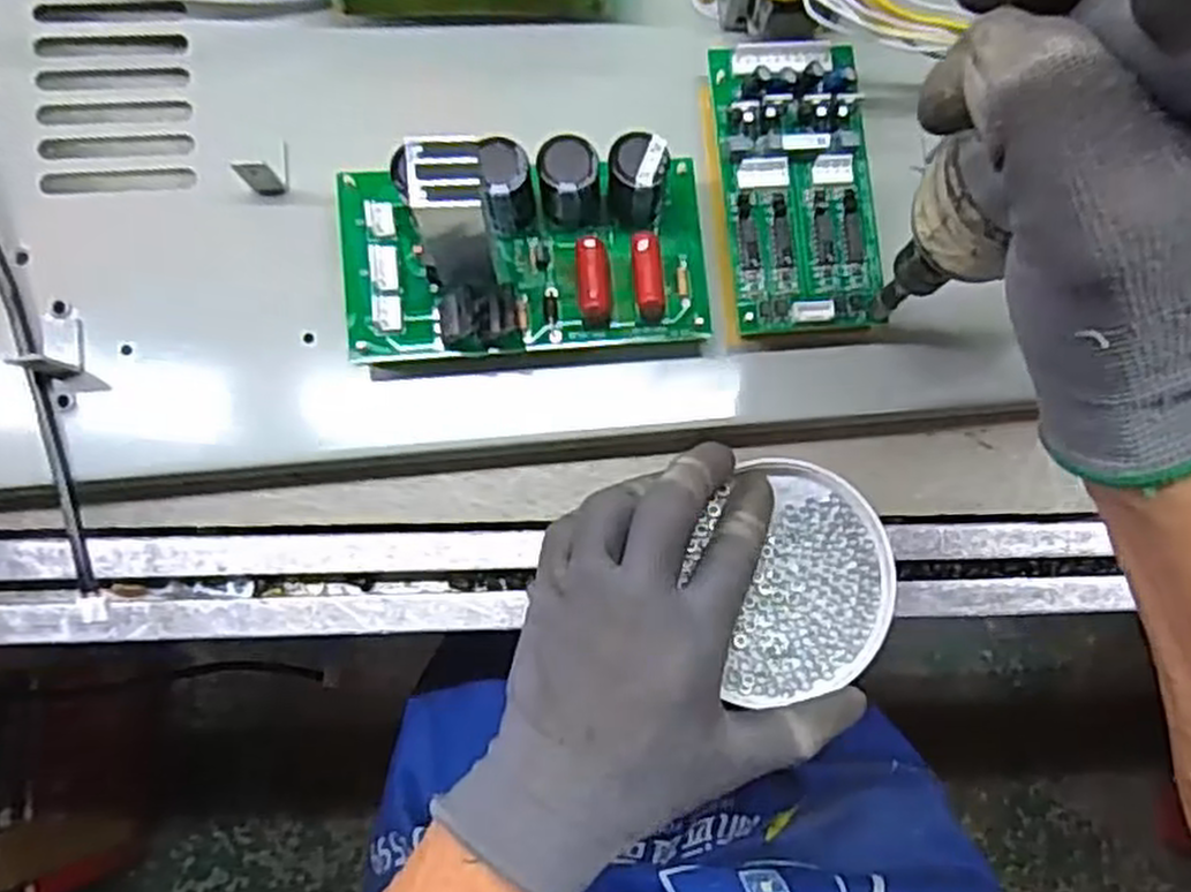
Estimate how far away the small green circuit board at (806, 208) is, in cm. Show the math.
Edge pixels: (780, 42), (813, 332)
True size ≈ 11.3 cm
Size in pixels = √((813 − 780)² + (332 − 42)²) = 292 px
Focal length ≈ 910 px
Distance from the camera = focal length × true size ÷ size in pixels = 910 × 11.3 ÷ 292 = 35.2 cm
